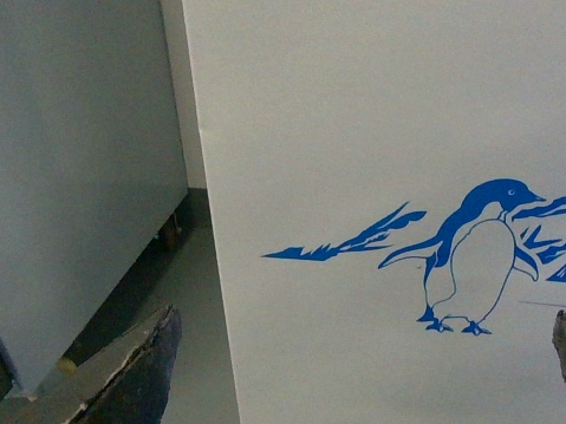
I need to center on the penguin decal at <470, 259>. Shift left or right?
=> right
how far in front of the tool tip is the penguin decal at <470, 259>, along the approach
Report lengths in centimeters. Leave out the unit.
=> 19.5
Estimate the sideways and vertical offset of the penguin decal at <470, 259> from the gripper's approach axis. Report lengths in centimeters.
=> 9.3 to the right / 11.5 down
